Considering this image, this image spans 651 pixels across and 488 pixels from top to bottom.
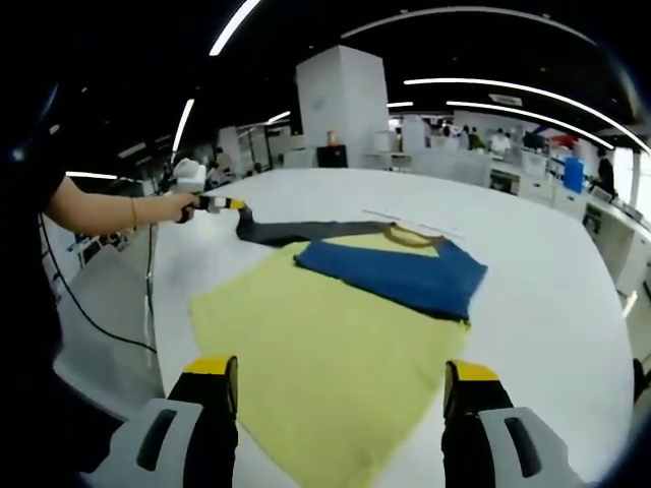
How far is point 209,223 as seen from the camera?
0.689 m

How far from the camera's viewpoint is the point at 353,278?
322 mm

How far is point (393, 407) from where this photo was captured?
0.511ft

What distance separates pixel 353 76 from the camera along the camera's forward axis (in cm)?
224.3

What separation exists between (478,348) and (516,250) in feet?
0.962

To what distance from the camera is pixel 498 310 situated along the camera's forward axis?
8.94 inches

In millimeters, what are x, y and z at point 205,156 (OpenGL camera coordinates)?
(-2946, 2355, -3812)

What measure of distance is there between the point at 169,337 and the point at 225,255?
240mm

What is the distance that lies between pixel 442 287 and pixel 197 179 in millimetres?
494

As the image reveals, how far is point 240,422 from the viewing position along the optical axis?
147 millimetres

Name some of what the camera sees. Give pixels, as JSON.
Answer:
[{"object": "dark sleeve", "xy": [32, 192]}]

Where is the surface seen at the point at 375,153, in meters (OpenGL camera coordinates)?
(0.515, 1.406, -2.554)

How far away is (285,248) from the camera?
430mm

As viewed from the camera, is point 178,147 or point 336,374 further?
point 178,147

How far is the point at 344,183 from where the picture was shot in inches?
36.78

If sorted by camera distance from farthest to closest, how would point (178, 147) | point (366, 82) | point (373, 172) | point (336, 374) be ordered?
point (178, 147) → point (366, 82) → point (373, 172) → point (336, 374)

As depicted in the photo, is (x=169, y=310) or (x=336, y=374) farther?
(x=169, y=310)

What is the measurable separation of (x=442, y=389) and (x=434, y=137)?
8.587ft
